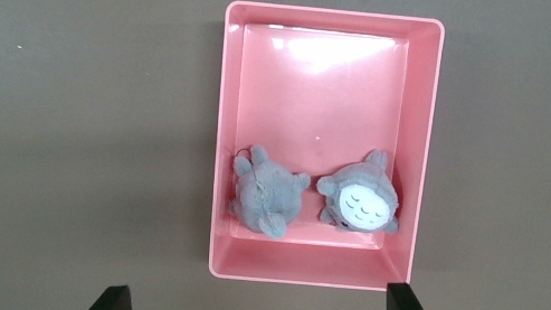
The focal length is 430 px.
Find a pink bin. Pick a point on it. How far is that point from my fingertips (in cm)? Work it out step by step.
Where the fingertips would meet: pixel (259, 291), depth ≈ 16.4 cm
Pink bin: pixel (325, 86), depth ≈ 57.6 cm
Ahead = object depth - fingertip depth = 57.6 - 16.4 = 41.2 cm
Right of the fingertips ≈ 6.2 cm
Down from the fingertips ≈ -12.2 cm
Total distance = √(ahead² + right² + down²) = √(41.2² + 6.2² + (-12.2)²) = 43.4 cm
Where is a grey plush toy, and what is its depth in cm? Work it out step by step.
Position in the image: (266, 204)
Opposite edges: (238, 177), (298, 214)
Span in the image = √((298 - 238)² + (214 - 177)²) = 70 px
True span ≈ 9.0 cm
Depth = focal length · true span / span in the image = 430 · 9.0 / 70 = 55.3 cm
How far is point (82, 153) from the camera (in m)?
0.592
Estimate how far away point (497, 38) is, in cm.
56.5
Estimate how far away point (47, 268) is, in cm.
61.7
